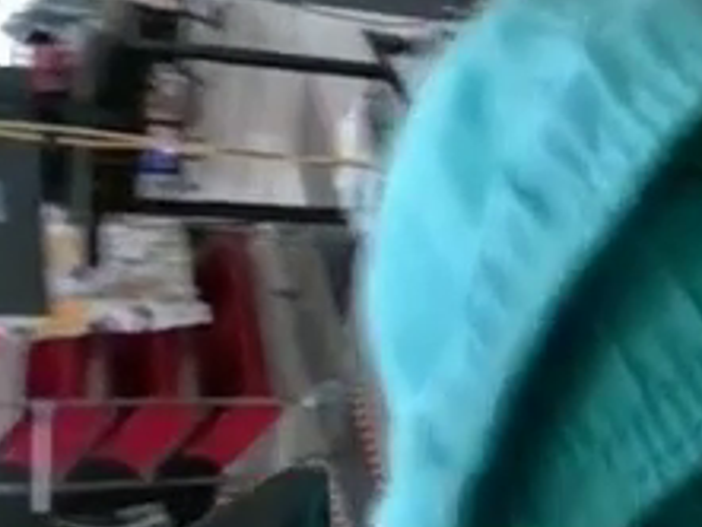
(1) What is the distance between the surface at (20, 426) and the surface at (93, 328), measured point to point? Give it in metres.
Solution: 0.40 m
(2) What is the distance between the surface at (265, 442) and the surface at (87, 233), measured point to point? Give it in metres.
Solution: 1.39 m
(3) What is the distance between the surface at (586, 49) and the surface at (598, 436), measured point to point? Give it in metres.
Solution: 0.04 m
